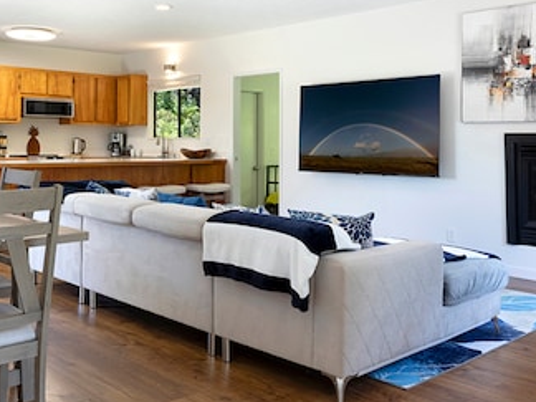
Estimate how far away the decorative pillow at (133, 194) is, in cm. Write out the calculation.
Opposite edges: (114, 193), (158, 194)
Real size ~ 30.2 cm
Apparent size = sqrt((158 - 114)**2 + (194 - 193)**2) = 44 px
Focal length ~ 630 px
Distance from the camera = focal length * real size / apparent size = 630 * 30.2 / 44 = 432.4 cm
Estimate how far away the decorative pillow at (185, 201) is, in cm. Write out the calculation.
Opposite edges: (157, 198), (206, 202)
Real size ~ 31.2 cm
Apparent size = sqrt((206 - 157)**2 + (202 - 198)**2) = 49 px
Distance from the camera = focal length * real size / apparent size = 630 * 31.2 / 49 = 401.1 cm
